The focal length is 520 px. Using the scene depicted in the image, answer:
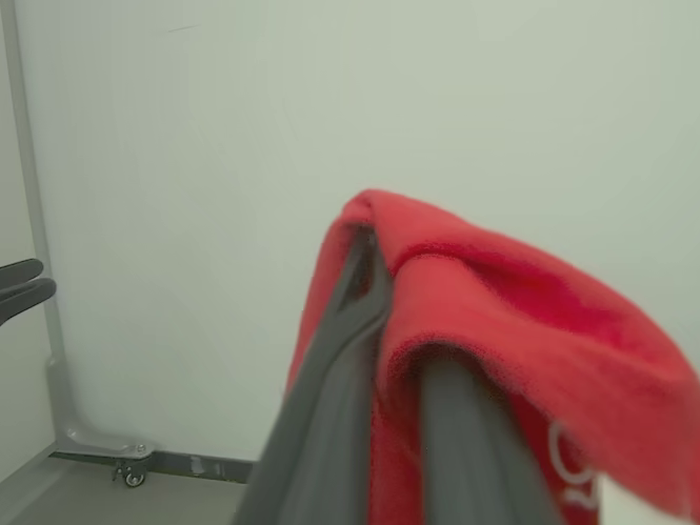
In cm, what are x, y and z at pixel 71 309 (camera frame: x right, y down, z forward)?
(-56.4, 9.5, 109.1)

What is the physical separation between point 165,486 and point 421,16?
0.99 meters

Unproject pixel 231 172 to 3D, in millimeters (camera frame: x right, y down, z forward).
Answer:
(-208, -160, 921)

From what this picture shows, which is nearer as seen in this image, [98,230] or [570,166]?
[570,166]

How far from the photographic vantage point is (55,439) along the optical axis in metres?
1.11

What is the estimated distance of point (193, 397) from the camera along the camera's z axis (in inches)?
42.07

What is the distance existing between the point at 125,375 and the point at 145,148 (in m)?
0.46

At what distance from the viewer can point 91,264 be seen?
3.454ft

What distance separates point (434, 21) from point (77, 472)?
3.702 feet

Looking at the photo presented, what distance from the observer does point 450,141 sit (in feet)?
2.64

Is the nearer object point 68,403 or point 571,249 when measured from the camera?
point 571,249

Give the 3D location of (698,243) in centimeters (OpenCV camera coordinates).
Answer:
(51.4, -2.7, 74.8)

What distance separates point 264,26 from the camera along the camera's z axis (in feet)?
2.71

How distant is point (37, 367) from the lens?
1070mm

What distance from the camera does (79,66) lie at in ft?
3.09

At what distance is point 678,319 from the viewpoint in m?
0.79

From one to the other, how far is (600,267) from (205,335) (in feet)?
2.33

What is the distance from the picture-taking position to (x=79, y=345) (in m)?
1.11

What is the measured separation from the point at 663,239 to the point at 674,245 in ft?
0.06

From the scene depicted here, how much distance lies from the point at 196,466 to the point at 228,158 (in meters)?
0.63

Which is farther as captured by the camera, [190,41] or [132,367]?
[132,367]
